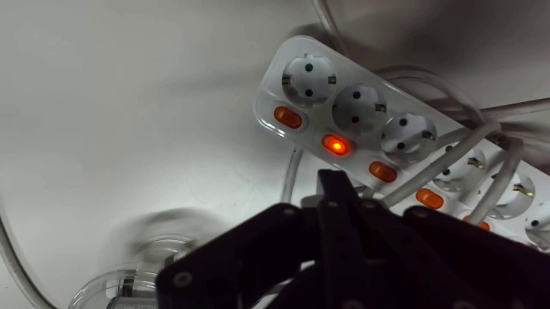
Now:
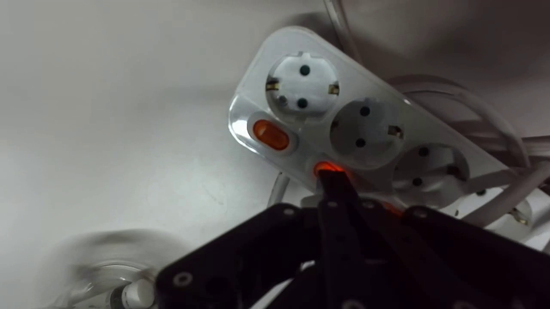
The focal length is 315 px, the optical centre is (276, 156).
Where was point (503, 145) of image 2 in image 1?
[467, 115]
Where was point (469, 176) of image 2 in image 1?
[436, 136]
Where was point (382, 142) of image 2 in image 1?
[371, 117]
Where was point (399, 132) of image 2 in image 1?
[383, 108]
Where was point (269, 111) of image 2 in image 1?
[285, 99]
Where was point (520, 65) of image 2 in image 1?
[473, 52]
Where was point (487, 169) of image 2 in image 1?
[449, 129]
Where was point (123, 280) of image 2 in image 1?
[171, 251]
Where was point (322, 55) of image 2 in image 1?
[322, 55]
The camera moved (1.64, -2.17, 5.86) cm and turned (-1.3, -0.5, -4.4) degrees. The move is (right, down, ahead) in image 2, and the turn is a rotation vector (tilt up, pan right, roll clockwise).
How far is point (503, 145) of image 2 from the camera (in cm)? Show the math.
Same point in image 1: (467, 115)
Lens distortion: small
Corrected for the turn = (467, 115) rotated by (1.3, 0.5, 4.4) degrees = (474, 122)
Parallax in x = 474 - 503 = -29 px
Pixels from centre = 474 - 276 = 198 px
Depth = (focal length * move right - pixels from centre * move ahead) / parallax = (315 * 1.64 - 198 * 5.86) / (-29) = (516.6 - 1160.28) / (-29) = -643.68 / (-29) = 22.2 cm
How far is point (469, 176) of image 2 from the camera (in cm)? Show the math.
Same point in image 1: (436, 136)
Lens distortion: small
Corrected for the turn = (436, 136) rotated by (1.3, 0.5, 4.4) degrees = (441, 141)
Parallax in y = 141 - 176 = -35 px
Pixels from centre = 141 - 156 = -15 px
Depth = (focal length * move down - pixels from centre * move ahead) / parallax = (315 * (-2.17) - (-15) * 5.86) / (-35) = (-683.55 - (-87.9)) / (-35) = -595.65 / (-35) = 17.0 cm
